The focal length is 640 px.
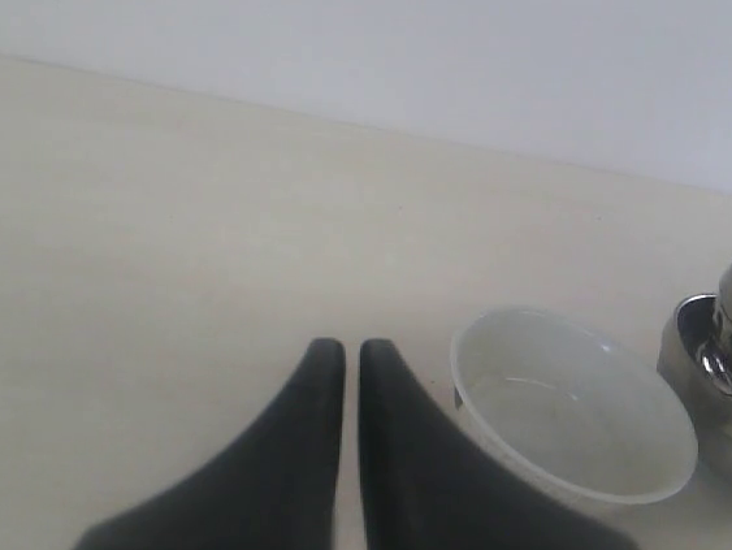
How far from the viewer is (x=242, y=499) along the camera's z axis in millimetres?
66

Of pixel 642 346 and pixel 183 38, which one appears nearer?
pixel 642 346

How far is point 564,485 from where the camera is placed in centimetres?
28.2

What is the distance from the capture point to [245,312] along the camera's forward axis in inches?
15.97

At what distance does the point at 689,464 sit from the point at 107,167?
0.444 meters

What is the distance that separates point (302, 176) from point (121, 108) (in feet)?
0.616

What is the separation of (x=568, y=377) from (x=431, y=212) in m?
0.213

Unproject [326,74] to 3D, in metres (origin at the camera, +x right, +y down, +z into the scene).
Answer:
(-0.040, -0.206, 0.648)

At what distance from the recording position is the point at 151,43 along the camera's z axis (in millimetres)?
628

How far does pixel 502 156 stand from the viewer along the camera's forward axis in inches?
27.27

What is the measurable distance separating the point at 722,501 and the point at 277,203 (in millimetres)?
359

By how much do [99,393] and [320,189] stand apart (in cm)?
27.6

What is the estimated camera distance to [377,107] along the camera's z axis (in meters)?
0.670

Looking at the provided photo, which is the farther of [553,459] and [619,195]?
[619,195]

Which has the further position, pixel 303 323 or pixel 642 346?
pixel 642 346

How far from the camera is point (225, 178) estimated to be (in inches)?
20.93

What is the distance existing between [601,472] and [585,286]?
0.193 meters

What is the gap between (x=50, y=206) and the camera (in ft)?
1.475

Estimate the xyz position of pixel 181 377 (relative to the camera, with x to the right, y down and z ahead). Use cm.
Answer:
(-10.1, 5.6, 35.4)

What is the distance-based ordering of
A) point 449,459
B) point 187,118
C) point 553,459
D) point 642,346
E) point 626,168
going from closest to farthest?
1. point 449,459
2. point 553,459
3. point 642,346
4. point 187,118
5. point 626,168

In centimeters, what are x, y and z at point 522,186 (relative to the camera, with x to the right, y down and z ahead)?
(15.8, -9.0, 64.5)

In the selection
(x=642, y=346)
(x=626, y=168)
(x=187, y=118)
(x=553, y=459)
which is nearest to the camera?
(x=553, y=459)

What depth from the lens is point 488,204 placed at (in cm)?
59.8
